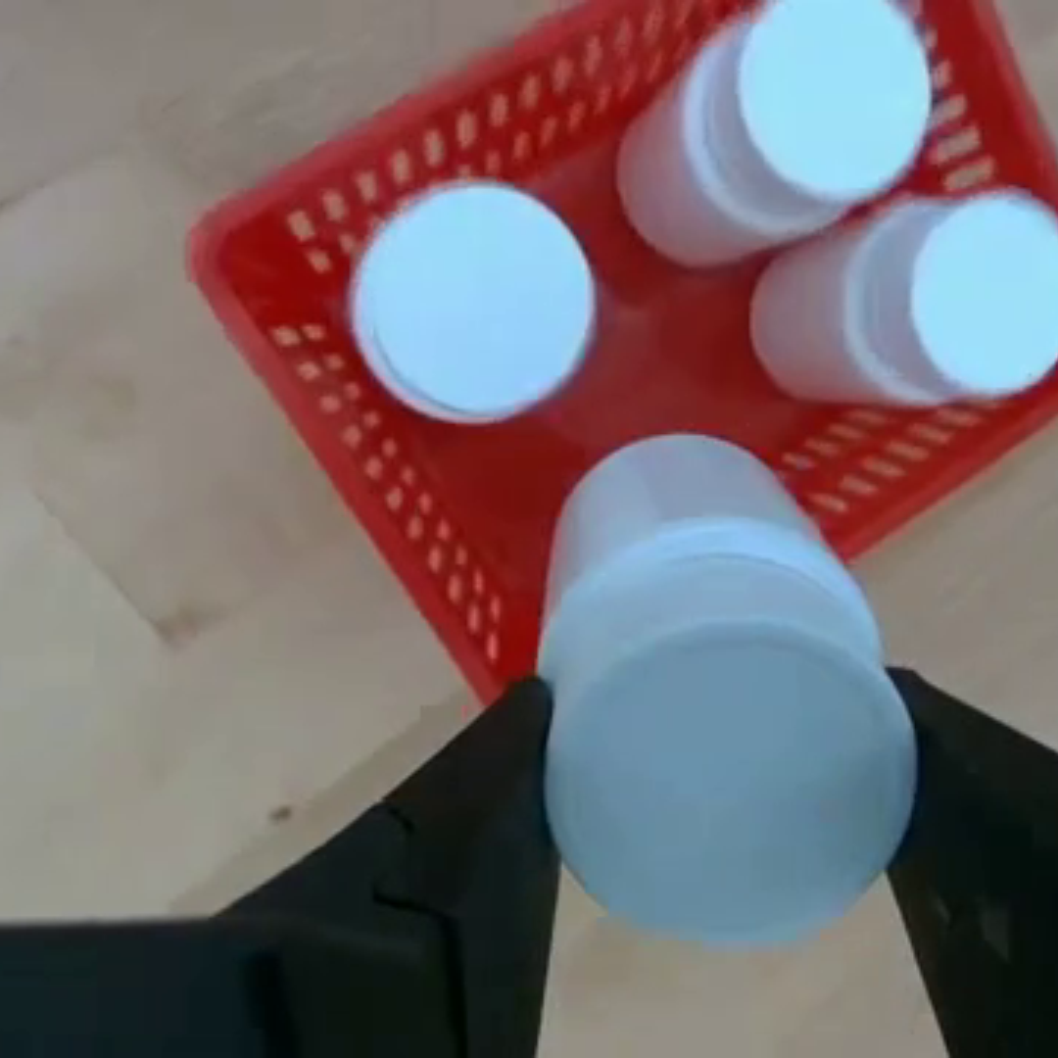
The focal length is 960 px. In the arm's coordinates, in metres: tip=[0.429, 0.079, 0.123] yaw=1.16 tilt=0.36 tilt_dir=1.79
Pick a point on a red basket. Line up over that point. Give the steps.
Red basket: at (454, 530)
Where the gripper would land: (704, 704)
Gap right in the image ≈ -0.017 m
Gap up in the image ≈ 0.009 m
Image right, in the arm's axes = (cos(yaw), sin(yaw)) = (cos(1.16), sin(1.16)) = (0.399, 0.917)
Image up, in the arm's axes = (-sin(yaw), cos(yaw)) = (-0.917, 0.399)
Move = gap right * image right + gap up * image up = -0.017 * (0.399, 0.917) + 0.009 * (-0.917, 0.399) = (-0.015, -0.012) m
New position = tip + move = (0.429, 0.079) + (-0.015, -0.012) = (0.414, 0.067) m
Length of the move = sqrt((-0.015)^2 + (-0.012)^2) = 0.019 m
Already lined up (within 0.02 m)? 0.019 < 0.02, so yes
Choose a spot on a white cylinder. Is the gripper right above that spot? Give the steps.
White cylinder: at (918, 310)
Where the gripper would land: (704, 704)
Gap right in the image ≈ 0.060 m
Gap up in the image ≈ 0.051 m
Image right, in the arm's axes = (cos(yaw), sin(yaw)) = (cos(1.16), sin(1.16)) = (0.399, 0.917)
Image up, in the arm's axes = (-sin(yaw), cos(yaw)) = (-0.917, 0.399)
Move = gap right * image right + gap up * image up = 0.060 * (0.399, 0.917) + 0.051 * (-0.917, 0.399) = (-0.023, 0.075) m
New position = tip + move = (0.429, 0.079) + (-0.023, 0.075) = (0.406, 0.154) m
Length of the move = sqrt((-0.023)^2 + 0.075^2) = 0.078 m
Lined up (within 0.02 m)? 0.078 >= 0.02, so no
